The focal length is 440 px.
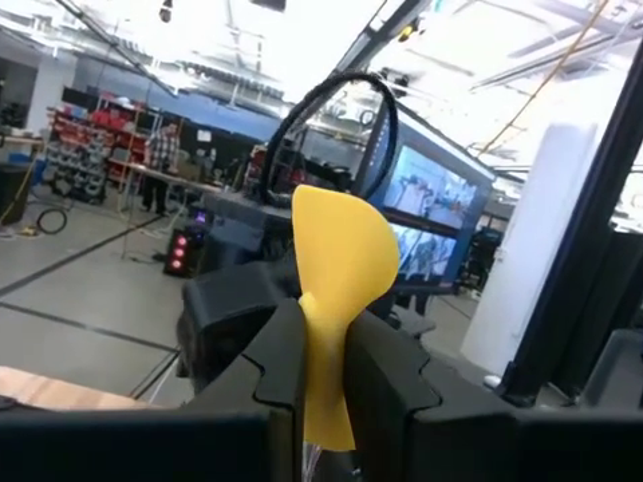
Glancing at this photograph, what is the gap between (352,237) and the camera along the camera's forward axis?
0.296ft

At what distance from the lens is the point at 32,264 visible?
3290mm

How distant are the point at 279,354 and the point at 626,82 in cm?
66.9

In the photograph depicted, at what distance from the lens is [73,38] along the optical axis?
494.4 centimetres

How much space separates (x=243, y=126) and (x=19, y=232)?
2.789 metres

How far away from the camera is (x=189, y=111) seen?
5.316 meters

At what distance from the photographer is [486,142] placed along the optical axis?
16.075 feet

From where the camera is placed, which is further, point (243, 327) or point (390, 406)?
point (243, 327)

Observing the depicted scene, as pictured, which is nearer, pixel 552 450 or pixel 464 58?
pixel 552 450

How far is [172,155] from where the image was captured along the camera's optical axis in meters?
5.315

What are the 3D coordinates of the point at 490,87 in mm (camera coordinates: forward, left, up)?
(4755, -1780, 1624)

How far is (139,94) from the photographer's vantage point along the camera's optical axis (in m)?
5.220

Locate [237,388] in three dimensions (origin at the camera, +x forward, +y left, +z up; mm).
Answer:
(63, 12, -22)

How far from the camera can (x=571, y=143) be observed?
369.1 centimetres

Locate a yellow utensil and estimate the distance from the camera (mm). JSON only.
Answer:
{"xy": [336, 289], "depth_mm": 92}

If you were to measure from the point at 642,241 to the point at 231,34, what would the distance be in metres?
4.683

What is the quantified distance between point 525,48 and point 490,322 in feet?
8.391

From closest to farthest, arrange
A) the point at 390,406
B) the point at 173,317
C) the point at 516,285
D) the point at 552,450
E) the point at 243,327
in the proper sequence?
the point at 552,450
the point at 390,406
the point at 243,327
the point at 173,317
the point at 516,285
